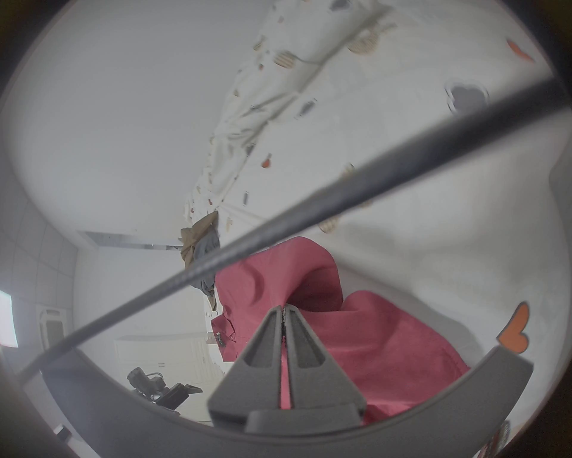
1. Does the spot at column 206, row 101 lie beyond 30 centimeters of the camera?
yep
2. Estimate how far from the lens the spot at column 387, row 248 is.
12.6 centimeters
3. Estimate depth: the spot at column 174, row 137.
74.4 centimeters
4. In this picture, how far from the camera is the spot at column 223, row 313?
48.5 centimeters
